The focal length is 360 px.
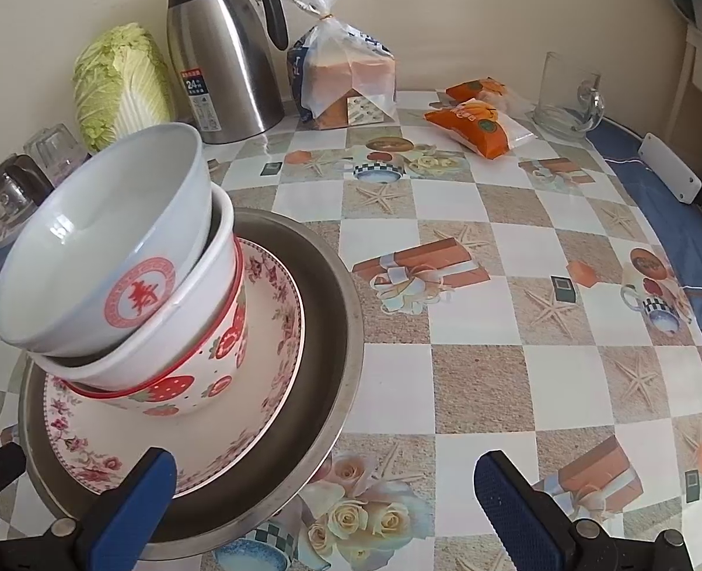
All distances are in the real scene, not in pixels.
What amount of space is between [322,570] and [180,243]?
0.579ft

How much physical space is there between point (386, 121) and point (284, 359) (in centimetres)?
36.6

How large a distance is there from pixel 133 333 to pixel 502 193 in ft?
1.109

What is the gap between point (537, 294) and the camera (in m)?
0.254

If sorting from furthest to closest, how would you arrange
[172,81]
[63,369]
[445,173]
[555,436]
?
1. [172,81]
2. [445,173]
3. [555,436]
4. [63,369]

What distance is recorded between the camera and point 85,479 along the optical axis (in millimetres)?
127

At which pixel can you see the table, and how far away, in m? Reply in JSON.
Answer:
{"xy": [520, 378], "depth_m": 0.214}

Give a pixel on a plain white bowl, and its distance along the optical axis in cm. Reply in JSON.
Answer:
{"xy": [210, 278], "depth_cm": 12.7}

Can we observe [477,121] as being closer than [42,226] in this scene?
No

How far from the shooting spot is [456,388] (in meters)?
0.213

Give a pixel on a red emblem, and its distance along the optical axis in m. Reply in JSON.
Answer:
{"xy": [140, 293], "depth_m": 0.096}

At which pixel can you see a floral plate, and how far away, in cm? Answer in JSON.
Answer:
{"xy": [222, 448], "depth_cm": 15.8}

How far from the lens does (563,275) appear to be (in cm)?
26.5

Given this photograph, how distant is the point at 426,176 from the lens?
35.1 centimetres

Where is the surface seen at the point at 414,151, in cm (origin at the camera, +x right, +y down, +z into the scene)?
(7.2, -15.3, 38.2)

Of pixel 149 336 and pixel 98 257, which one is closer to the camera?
pixel 149 336

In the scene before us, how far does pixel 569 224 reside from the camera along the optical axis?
30.3 cm

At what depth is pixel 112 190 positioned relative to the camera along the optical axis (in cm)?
14.8

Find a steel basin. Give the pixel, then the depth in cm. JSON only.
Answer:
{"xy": [333, 307], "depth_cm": 18.9}

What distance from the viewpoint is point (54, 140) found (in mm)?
442

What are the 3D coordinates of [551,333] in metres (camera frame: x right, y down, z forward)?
(0.148, 0.029, 0.233)

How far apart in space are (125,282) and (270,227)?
0.153m

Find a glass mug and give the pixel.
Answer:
[569,97]
